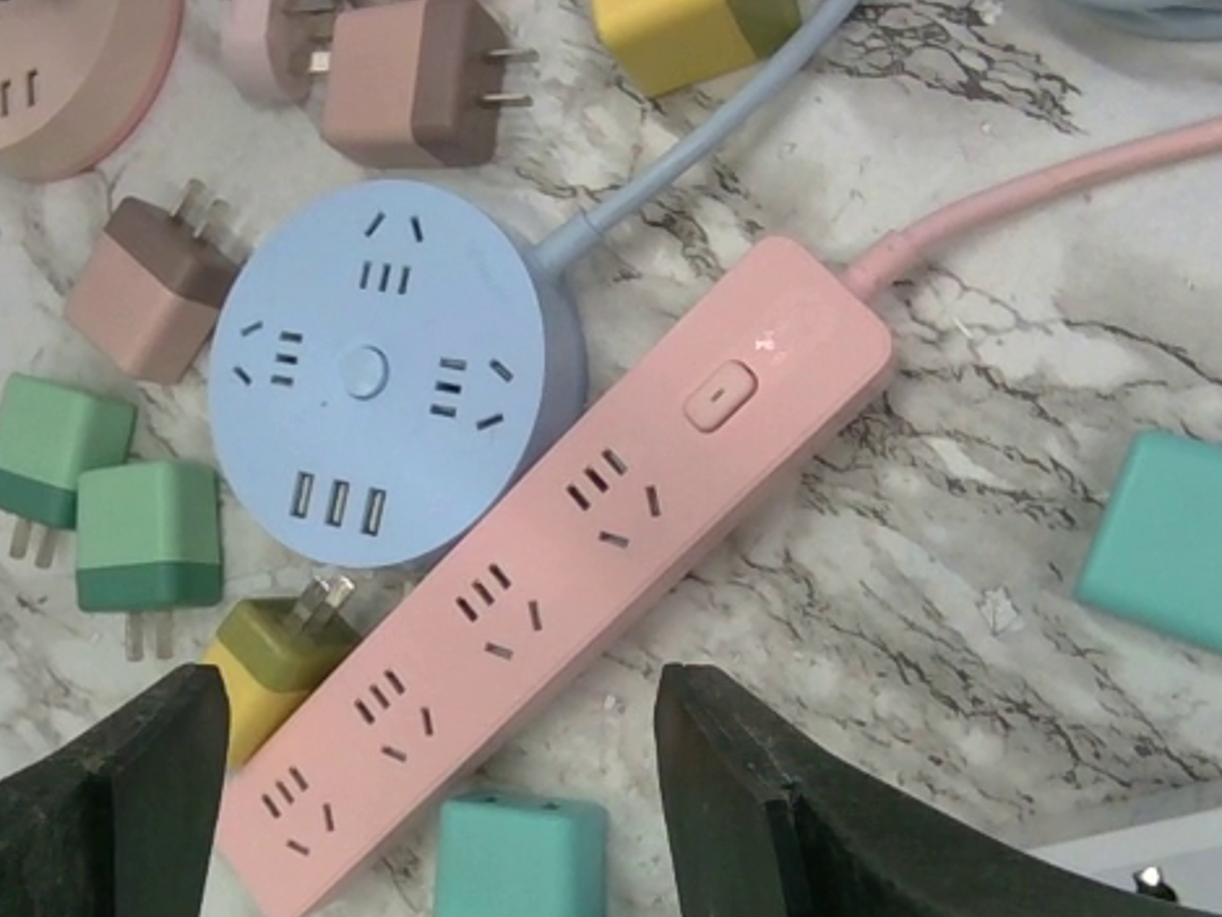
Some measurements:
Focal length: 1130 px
To reach the teal plug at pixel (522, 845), the pink power strip would have to move horizontally in the image, toward the left.
Which way the round blue socket moves to reach the pink power strip, left or right in the image: right.
The vertical direction in the picture that takes the teal plug to the pink power strip is up.
In image terms, the vertical direction the round blue socket must move to reach the teal plug is down.
